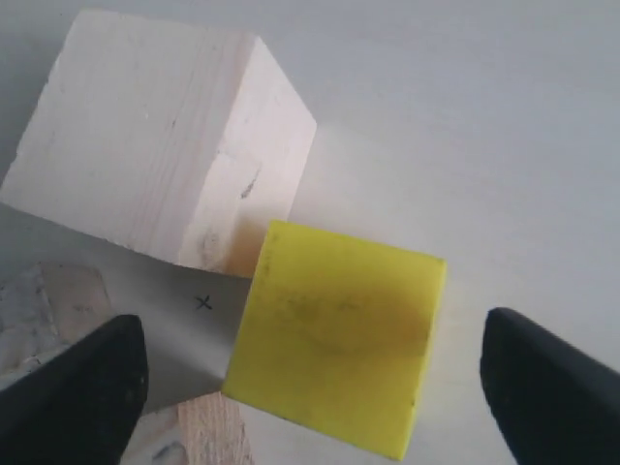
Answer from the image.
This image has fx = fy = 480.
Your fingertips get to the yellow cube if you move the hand 0.6 centimeters to the right, 1.8 centimeters down and 2.1 centimeters forward.
